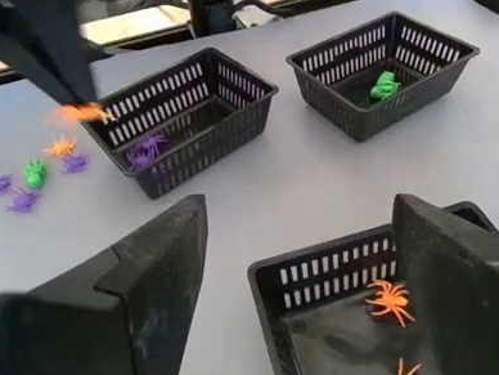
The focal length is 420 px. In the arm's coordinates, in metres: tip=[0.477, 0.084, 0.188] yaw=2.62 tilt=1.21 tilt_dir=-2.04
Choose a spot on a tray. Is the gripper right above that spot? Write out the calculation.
Tray: at (293, 271)
Where the gripper would land: below the image
Error right in the image ~ -0.008 m
Error up in the image ~ 0.074 m
Image right, in the arm's axes = (cos(yaw), sin(yaw)) = (cos(2.62), sin(2.62)) = (-0.867, 0.498)
Image up, in the arm's axes = (-sin(yaw), cos(yaw)) = (-0.498, -0.867)
Move = error right * image right + error up * image up = -0.008 * (-0.867, 0.498) + 0.074 * (-0.498, -0.867) = (-0.030, -0.068) m
Target = tip + move = (0.477, 0.084) + (-0.030, -0.068) = (0.447, 0.016) m
Distance to move = sqrt((-0.030)**2 + (-0.068)**2) = 0.074 m
Lined up (within 0.02 m)? 0.074 >= 0.02, so no
